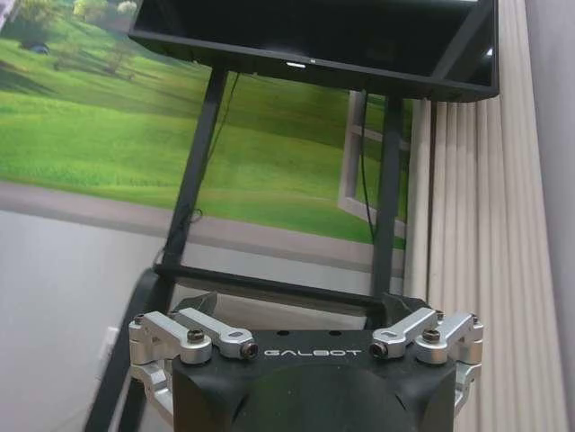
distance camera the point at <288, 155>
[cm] Maybe 105.6 cm.
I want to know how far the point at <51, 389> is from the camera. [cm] Roughly 84.3 cm from the viewpoint.
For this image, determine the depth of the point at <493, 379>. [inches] It's roughly 30.7 in from the lens.
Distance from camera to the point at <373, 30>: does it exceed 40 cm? yes
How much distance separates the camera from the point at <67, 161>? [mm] Looks like 1003 mm.
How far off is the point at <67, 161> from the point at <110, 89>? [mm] Just about 260 mm.
